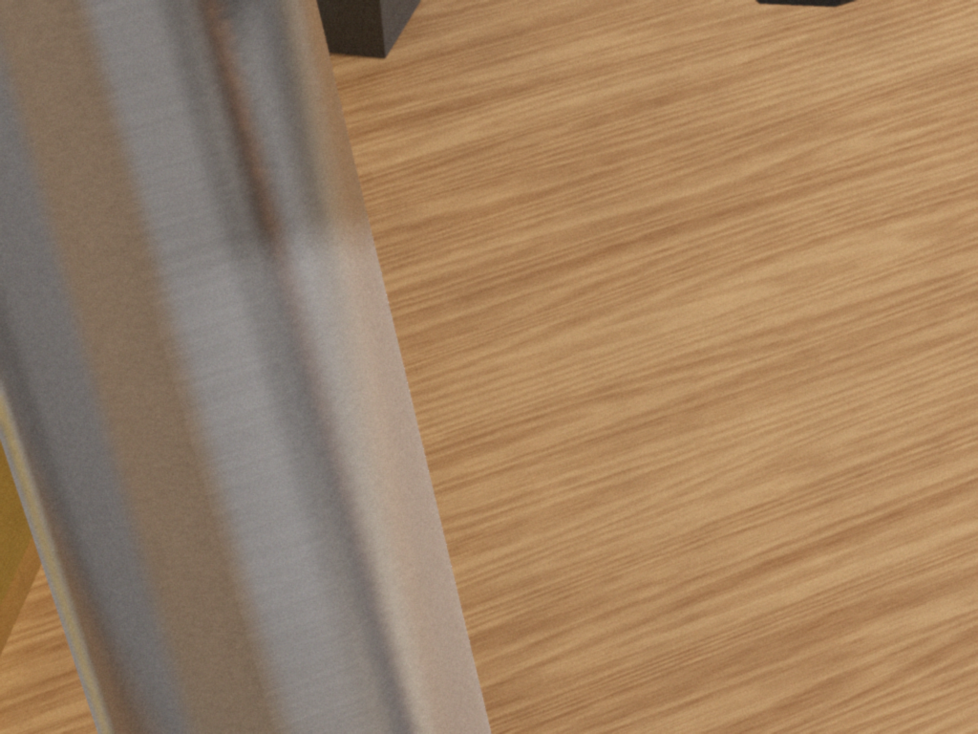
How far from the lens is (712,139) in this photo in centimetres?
80.6

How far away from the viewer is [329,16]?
86.2 cm

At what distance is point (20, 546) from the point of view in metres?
0.619

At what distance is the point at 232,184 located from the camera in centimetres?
25.7

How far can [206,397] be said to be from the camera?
265 millimetres

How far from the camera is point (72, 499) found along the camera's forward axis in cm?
27.6

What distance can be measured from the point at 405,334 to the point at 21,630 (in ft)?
0.623

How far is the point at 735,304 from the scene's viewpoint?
72.0cm

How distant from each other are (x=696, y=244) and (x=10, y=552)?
0.300 metres

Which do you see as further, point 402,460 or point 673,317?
point 673,317

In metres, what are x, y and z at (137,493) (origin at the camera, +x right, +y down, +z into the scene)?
(-0.052, 0.019, 0.270)

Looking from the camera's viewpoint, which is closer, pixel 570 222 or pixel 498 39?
pixel 570 222

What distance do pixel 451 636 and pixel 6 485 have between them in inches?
14.73

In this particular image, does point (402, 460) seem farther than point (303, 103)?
Yes

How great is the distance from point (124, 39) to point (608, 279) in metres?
0.498

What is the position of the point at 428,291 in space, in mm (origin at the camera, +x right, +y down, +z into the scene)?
(-24, -30, 735)

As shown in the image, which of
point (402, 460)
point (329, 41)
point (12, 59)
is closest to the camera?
point (12, 59)

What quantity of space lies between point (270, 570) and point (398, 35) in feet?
2.084

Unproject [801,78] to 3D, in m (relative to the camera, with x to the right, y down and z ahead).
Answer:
(0.142, -0.131, 0.839)

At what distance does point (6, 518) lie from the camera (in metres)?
0.630

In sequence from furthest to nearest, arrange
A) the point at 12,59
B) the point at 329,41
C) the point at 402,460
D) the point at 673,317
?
1. the point at 329,41
2. the point at 673,317
3. the point at 402,460
4. the point at 12,59

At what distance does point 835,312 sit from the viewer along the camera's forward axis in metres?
0.713

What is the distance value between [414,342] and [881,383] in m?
0.177
